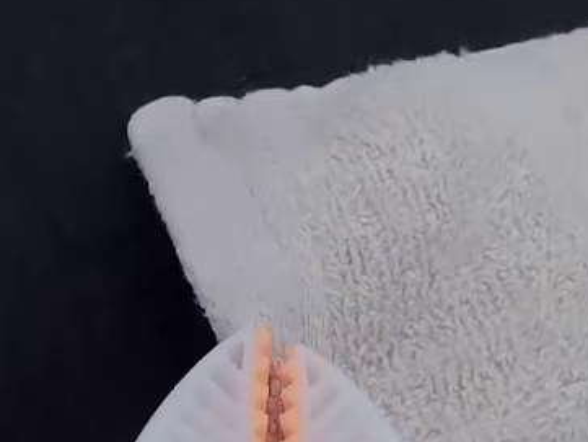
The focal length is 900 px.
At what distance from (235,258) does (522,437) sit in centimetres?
5.3

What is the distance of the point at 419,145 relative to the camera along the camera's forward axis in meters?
0.152

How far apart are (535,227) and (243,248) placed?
1.93 inches

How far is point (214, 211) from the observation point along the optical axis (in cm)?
14.8

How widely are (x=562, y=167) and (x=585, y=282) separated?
2.3 centimetres

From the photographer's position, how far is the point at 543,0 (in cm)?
21.2

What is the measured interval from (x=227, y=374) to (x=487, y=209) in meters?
0.056

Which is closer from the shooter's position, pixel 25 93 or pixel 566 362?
pixel 566 362

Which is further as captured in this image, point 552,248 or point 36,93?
point 36,93

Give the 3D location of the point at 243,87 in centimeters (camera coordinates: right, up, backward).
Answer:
(-1.1, 2.8, -18.9)

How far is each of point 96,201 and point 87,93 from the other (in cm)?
2.6

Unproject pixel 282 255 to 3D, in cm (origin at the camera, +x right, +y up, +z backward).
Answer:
(-0.2, -0.5, -14.1)

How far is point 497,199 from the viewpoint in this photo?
0.149 meters

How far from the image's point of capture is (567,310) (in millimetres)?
141

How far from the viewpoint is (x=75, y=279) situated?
0.164m

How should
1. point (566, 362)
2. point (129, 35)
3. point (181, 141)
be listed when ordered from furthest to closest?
point (129, 35) → point (181, 141) → point (566, 362)

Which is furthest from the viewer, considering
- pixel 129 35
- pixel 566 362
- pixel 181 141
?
pixel 129 35

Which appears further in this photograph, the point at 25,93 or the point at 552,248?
the point at 25,93

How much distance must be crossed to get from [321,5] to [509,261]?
86 millimetres

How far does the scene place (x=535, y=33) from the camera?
8.12 inches

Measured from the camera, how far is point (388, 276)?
0.141 metres

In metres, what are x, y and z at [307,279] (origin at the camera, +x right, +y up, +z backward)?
(0.002, -0.009, -0.140)

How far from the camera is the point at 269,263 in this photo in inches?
5.54
